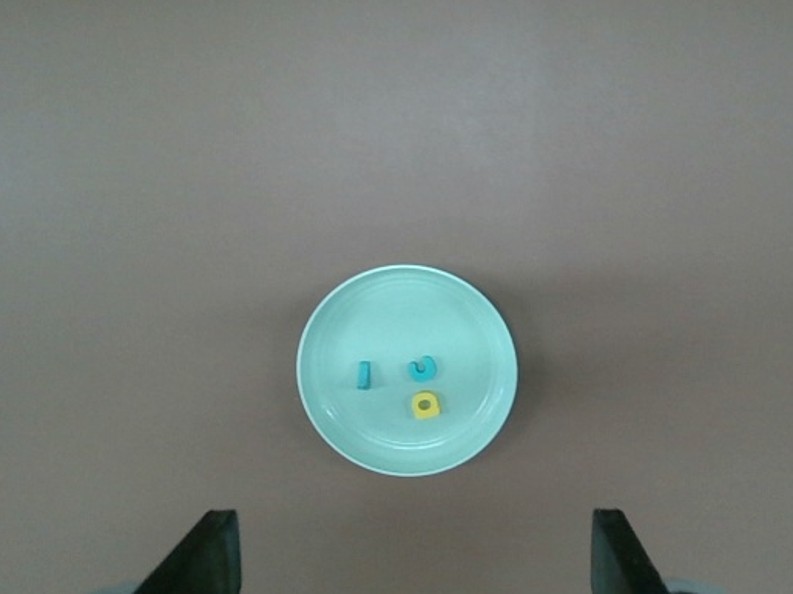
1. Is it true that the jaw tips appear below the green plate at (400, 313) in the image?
yes
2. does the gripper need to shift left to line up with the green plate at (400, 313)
yes
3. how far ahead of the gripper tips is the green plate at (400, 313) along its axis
around 385 millimeters
